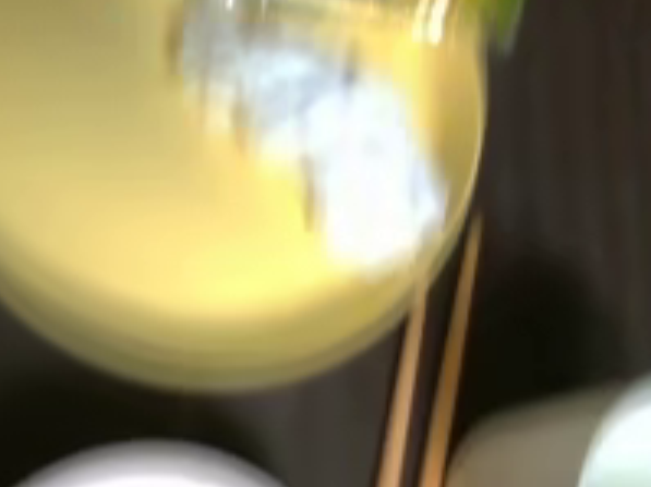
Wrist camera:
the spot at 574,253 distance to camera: 390 millimeters
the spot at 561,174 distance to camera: 393 millimeters
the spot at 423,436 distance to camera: 350 millimeters
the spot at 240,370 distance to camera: 328 millimeters
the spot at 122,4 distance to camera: 327 millimeters
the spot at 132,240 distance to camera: 318 millimeters
